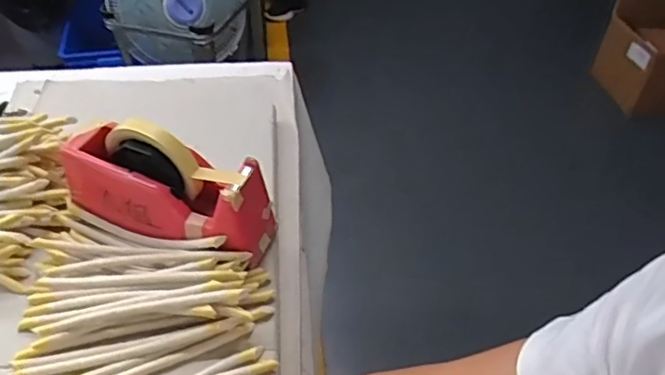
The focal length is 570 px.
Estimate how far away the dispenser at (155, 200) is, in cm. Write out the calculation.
Endpoints: (61, 149), (276, 224)
Actual size ≈ 22.2 cm
Apparent size = √((276 - 61)² + (224 - 149)²) = 228 px
Depth = focal length · actual size / apparent size = 570 · 22.2 / 228 = 55.5 cm
